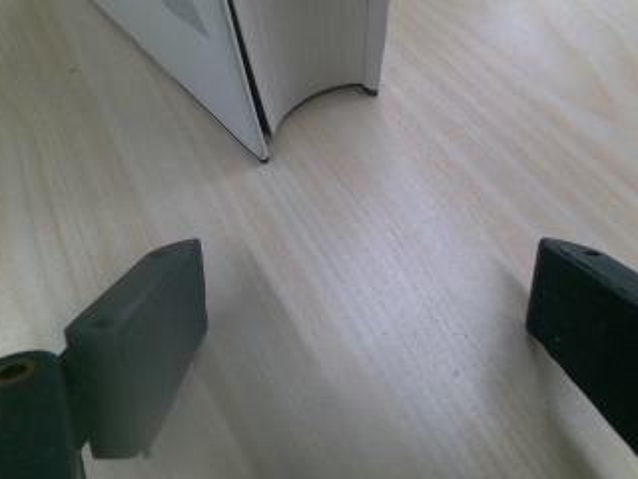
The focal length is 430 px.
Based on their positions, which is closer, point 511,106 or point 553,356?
point 553,356

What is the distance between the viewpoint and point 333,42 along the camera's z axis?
0.119 meters

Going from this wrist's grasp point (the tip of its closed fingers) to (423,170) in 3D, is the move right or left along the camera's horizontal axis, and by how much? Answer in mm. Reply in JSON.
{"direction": "right", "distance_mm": 18}

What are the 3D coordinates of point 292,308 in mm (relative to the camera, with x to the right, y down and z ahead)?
(-7, 17, 106)

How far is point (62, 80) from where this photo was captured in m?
0.140

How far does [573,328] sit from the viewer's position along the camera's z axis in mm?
76

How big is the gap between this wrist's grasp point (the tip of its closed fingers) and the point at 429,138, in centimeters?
4.4

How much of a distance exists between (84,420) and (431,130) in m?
0.110

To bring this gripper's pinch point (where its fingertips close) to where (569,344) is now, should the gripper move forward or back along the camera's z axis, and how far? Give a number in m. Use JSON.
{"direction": "back", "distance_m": 0.034}

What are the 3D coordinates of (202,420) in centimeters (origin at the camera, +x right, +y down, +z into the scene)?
(-2.6, 4.0, 9.6)

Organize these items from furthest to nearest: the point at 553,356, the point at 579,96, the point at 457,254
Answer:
the point at 579,96 → the point at 457,254 → the point at 553,356

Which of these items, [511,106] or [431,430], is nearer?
[431,430]

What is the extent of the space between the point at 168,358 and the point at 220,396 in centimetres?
2.7

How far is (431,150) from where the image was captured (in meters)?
0.124

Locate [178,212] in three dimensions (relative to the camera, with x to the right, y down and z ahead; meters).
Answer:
(-0.038, -0.007, 0.118)

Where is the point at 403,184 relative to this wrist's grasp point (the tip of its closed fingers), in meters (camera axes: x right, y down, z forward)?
(0.012, -0.022, 0.008)

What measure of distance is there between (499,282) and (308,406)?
0.055m

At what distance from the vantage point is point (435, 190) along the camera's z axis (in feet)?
0.390

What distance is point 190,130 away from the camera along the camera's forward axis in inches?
5.12

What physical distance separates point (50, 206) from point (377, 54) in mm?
101

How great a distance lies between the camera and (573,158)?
0.400 feet

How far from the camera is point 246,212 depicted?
0.118m

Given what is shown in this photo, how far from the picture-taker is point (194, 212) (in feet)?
0.388

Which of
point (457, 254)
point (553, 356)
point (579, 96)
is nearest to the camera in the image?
point (553, 356)

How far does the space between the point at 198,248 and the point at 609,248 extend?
0.334ft

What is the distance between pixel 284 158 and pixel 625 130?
0.331ft

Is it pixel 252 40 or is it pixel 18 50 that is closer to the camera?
pixel 252 40
